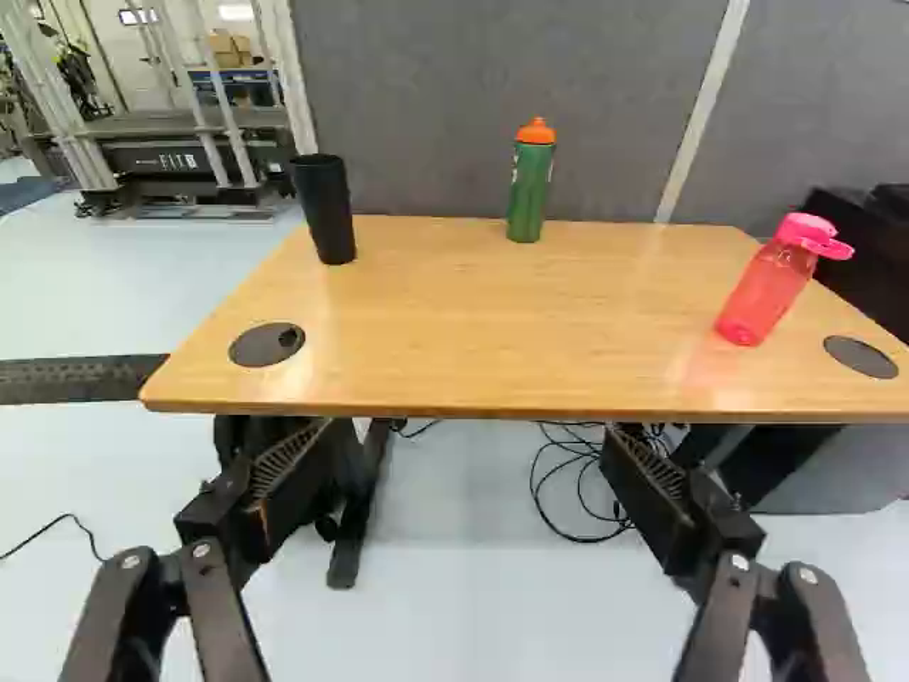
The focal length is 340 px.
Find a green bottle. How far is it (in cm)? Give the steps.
Location: (529, 186)
Endpoints: (512, 177), (548, 183)
Size in the image = sqrt((548 - 512)**2 + (183 - 177)**2) = 36 px
True size ~ 7.0 cm
Depth = focal length * true size / size in the image = 340 * 7.0 / 36 = 66.1 cm
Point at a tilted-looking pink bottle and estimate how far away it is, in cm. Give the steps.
Location: (767, 284)
Endpoints: (753, 256), (795, 300)
Size in the image = sqrt((795 - 753)**2 + (300 - 256)**2) = 61 px
True size ~ 7.2 cm
Depth = focal length * true size / size in the image = 340 * 7.2 / 61 = 40.1 cm
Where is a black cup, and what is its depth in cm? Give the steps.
Location: (324, 209)
Endpoints: (302, 212), (350, 204)
Size in the image = sqrt((350 - 302)**2 + (212 - 204)**2) = 49 px
True size ~ 7.6 cm
Depth = focal length * true size / size in the image = 340 * 7.6 / 49 = 52.7 cm
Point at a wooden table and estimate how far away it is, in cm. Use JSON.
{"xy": [469, 327], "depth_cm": 48.7}
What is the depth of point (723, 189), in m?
0.802
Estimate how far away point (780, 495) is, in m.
0.831
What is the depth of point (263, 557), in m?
0.118
